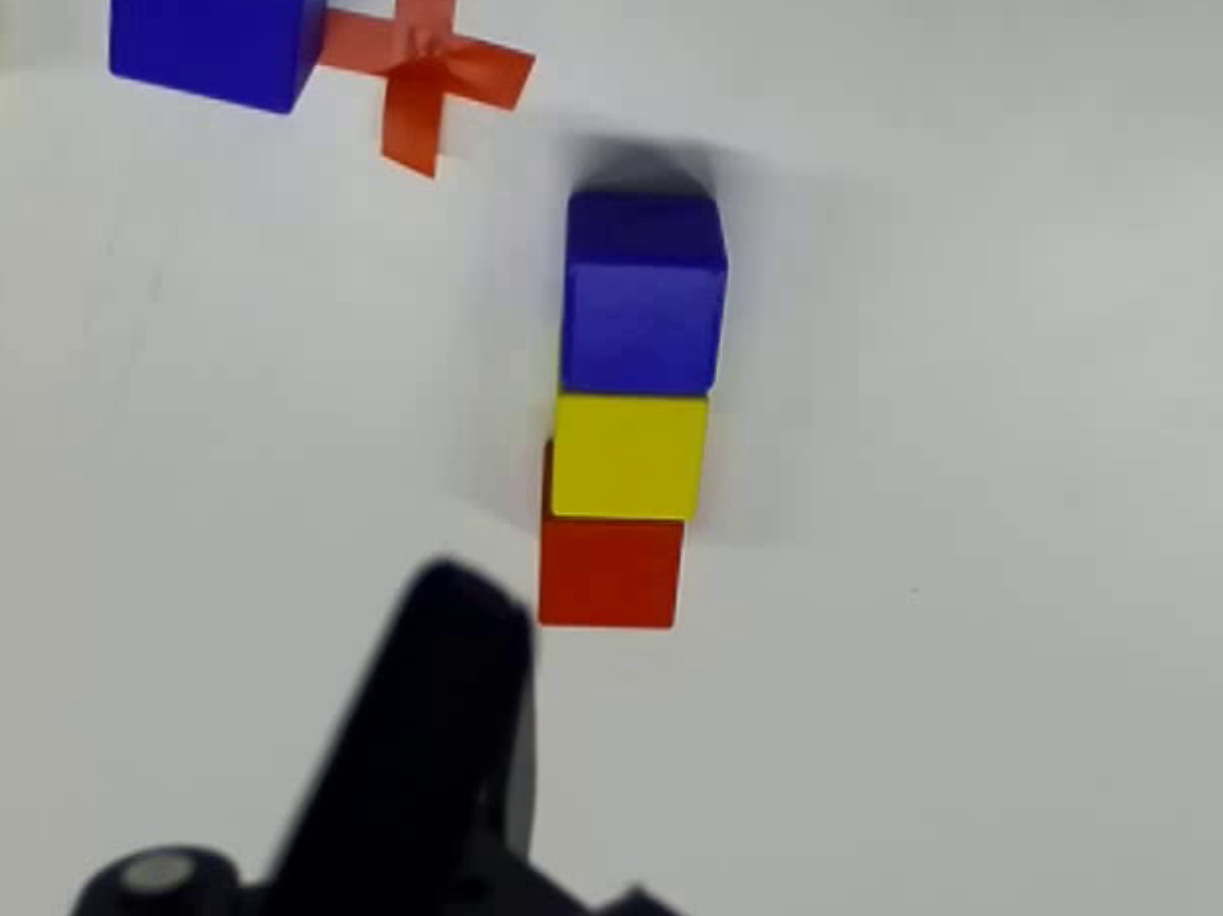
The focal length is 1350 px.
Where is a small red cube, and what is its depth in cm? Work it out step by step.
Location: (604, 556)
Endpoints: (540, 534), (682, 538)
Size in the image = sqrt((682 - 540)**2 + (538 - 534)**2) = 142 px
Physical size ~ 5.0 cm
Distance from the camera = focal length * physical size / size in the image = 1350 * 5.0 / 142 = 47.5 cm
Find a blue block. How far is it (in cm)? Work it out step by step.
Location: (648, 264)
Endpoints: (640, 393), (650, 194)
Size in the image = sqrt((650 - 640)**2 + (393 - 194)**2) = 199 px
Physical size ~ 6.5 cm
Distance from the camera = focal length * physical size / size in the image = 1350 * 6.5 / 199 = 44.1 cm
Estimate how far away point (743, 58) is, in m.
0.421
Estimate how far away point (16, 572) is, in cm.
53.4
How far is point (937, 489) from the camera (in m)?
0.524
